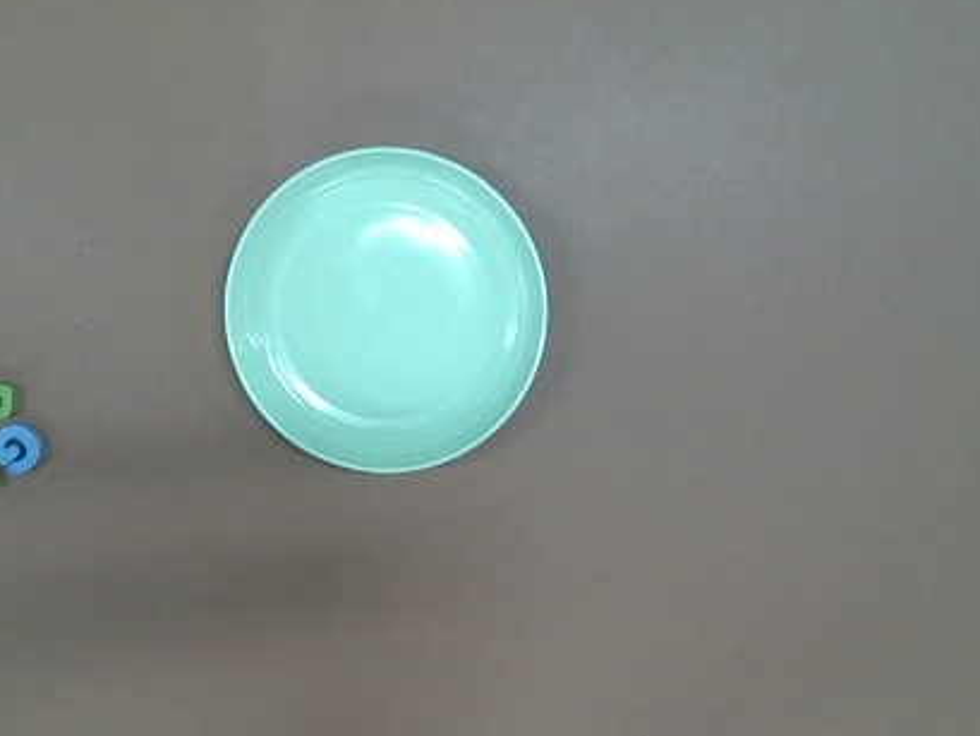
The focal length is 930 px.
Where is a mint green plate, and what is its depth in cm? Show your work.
Pixel: (384, 303)
Edge pixels: (386, 149), (386, 471)
Size in pixels = 471 - 149 = 322 px
Real size ≈ 19.7 cm
Depth = focal length · real size / size in pixels = 930 · 19.7 / 322 = 56.9 cm
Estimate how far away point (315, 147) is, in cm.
57.7
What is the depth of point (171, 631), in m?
0.631
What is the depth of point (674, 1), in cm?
55.9
